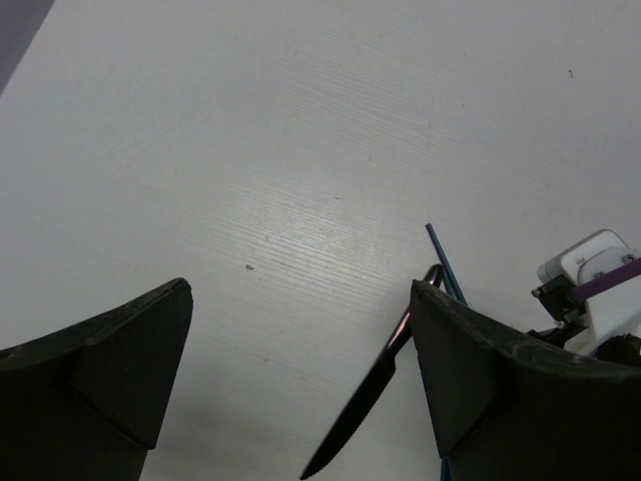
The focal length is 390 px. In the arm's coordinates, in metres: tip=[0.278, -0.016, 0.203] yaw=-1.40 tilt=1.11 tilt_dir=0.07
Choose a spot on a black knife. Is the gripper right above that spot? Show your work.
Black knife: pixel (371, 390)
Spot straight below the gripper: (265, 311)
Offset right in the picture ≈ 0.092 m
Offset up in the picture ≈ -0.067 m
Picture right, in the arm's axes = (cos(yaw), sin(yaw)) = (cos(-1.40), sin(-1.40)) = (0.170, -0.985)
Picture up, in the arm's axes = (-sin(yaw), cos(yaw)) = (0.985, 0.170)
Move = offset right × picture right + offset up × picture up = 0.092 × (0.170, -0.985) + (-0.067) × (0.985, 0.170) = (-0.050, -0.102) m
New position = tip + move = (0.278, -0.016) + (-0.050, -0.102) = (0.228, -0.118) m
Distance to move = √((-0.050)² + (-0.102)²) = 0.114 m
Lined up (within 0.02 m)? 0.114 ≥ 0.02, so no
